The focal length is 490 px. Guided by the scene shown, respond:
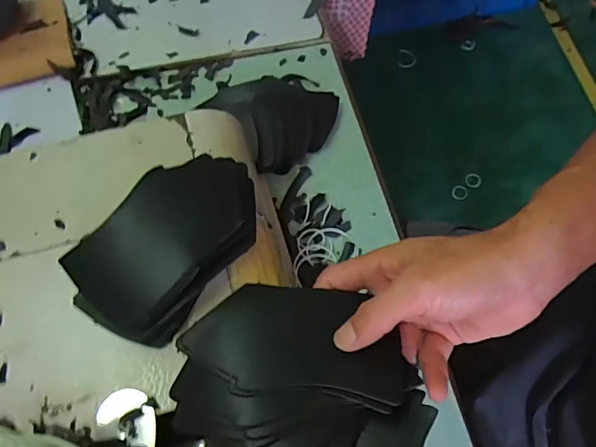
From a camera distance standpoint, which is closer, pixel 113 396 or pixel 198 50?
pixel 113 396

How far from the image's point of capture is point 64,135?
0.583 metres

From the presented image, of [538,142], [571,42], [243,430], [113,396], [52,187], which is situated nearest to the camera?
[243,430]

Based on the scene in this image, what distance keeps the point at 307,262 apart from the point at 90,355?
0.777ft

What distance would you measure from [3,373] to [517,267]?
1.058 feet

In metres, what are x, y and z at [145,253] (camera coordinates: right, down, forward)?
(-0.099, 0.020, 0.318)

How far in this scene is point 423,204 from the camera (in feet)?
5.046

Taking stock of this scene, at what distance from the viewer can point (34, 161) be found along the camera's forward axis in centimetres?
39.0

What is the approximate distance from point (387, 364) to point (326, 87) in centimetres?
40.1

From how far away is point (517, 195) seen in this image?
5.324ft

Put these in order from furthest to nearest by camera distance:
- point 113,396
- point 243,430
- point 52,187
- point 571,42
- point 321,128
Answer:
point 571,42, point 321,128, point 52,187, point 113,396, point 243,430

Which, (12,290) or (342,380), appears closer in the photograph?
(342,380)

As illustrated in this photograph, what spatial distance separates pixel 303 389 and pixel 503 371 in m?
0.232

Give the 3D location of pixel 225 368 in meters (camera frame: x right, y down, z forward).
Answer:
(-0.044, 0.089, 0.298)

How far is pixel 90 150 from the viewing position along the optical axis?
0.391 metres

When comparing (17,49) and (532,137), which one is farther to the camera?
(532,137)

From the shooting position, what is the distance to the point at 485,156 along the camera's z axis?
1629 mm

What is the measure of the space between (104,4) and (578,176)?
64.6 cm

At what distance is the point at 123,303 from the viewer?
31.2cm

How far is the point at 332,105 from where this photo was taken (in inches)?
23.40

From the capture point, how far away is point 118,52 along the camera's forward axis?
25.23 inches

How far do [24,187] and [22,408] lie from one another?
0.164 meters

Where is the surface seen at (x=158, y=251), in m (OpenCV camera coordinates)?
(-0.091, 0.018, 0.318)
